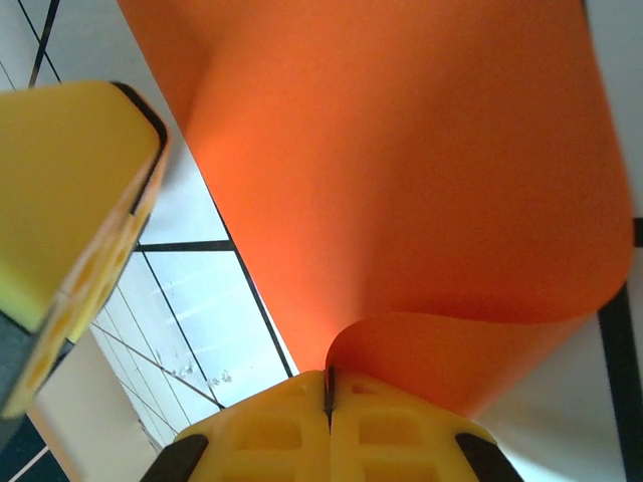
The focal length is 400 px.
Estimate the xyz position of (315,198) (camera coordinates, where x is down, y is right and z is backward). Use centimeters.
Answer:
(-1.1, -0.1, -9.0)

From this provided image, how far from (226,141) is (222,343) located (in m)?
0.106

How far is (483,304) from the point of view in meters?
0.070

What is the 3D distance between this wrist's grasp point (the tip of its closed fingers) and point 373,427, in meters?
0.023

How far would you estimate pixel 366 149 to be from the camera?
7.4cm

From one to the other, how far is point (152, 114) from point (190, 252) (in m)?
0.086

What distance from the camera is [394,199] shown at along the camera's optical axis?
7.4 centimetres

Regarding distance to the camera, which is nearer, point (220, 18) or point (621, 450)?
point (621, 450)

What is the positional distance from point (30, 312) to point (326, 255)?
5.9cm

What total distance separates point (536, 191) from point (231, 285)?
11.0cm

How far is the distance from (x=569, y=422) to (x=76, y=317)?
97mm

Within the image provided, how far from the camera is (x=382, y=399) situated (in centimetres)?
7.4

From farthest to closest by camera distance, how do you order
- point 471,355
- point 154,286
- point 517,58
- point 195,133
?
point 154,286 > point 195,133 > point 471,355 > point 517,58

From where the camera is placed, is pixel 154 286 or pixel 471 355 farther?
pixel 154 286

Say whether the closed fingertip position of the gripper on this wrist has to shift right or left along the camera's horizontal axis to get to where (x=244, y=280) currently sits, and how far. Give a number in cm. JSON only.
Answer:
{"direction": "left", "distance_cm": 2.8}

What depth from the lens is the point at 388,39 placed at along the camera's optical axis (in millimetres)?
62

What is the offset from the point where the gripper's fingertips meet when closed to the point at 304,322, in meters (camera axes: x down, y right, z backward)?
(-0.012, -0.007, -0.023)

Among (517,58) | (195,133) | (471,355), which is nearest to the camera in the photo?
(517,58)

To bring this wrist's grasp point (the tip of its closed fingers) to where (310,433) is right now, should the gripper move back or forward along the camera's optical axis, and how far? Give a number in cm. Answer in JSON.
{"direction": "back", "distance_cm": 2.8}

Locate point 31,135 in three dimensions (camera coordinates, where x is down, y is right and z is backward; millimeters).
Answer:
(-17, -43, -59)

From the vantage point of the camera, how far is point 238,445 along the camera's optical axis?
64 millimetres

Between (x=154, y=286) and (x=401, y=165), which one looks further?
(x=154, y=286)

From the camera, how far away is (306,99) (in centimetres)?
7.9

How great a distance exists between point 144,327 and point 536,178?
28.7 cm

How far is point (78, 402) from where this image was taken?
56.6cm

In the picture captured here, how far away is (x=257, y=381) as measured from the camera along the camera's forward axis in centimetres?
16.8

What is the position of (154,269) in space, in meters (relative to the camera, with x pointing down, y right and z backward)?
(0.013, -0.086, -0.205)
